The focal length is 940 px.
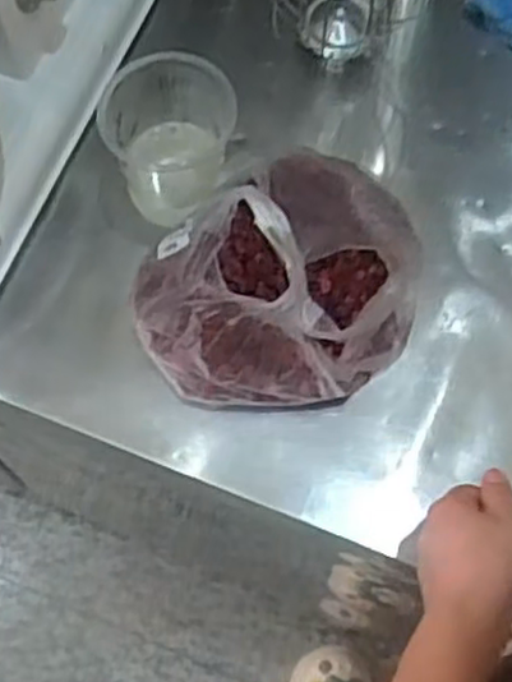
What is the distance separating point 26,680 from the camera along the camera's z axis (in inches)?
52.24

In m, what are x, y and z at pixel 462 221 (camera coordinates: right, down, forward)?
(0.158, -0.091, 0.732)

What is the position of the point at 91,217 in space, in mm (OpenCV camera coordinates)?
(-131, -97, 741)

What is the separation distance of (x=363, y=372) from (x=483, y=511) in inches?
6.02

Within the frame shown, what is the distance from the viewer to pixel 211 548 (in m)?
1.383

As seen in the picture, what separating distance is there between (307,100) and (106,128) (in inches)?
7.83

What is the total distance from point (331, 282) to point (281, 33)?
0.227 m

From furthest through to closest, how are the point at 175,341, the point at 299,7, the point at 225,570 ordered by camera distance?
the point at 225,570, the point at 299,7, the point at 175,341

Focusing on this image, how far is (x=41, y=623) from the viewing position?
53.47 inches

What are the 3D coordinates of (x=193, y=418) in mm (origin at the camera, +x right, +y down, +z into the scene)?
(-45, 55, 664)

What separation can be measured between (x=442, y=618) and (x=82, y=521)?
99.6 centimetres

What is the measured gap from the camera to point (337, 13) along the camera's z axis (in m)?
0.740

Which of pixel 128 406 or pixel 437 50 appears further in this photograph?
pixel 437 50

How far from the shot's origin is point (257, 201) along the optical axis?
51.2 centimetres

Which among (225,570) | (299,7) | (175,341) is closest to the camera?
(175,341)

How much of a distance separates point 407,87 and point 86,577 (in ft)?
2.978

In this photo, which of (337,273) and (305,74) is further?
(305,74)

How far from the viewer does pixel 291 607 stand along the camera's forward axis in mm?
1358

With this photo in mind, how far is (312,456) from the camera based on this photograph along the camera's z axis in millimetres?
668

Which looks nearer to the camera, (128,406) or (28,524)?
(128,406)

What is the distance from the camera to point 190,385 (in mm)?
650

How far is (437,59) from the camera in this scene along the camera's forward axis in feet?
2.569

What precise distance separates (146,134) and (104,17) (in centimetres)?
12.2
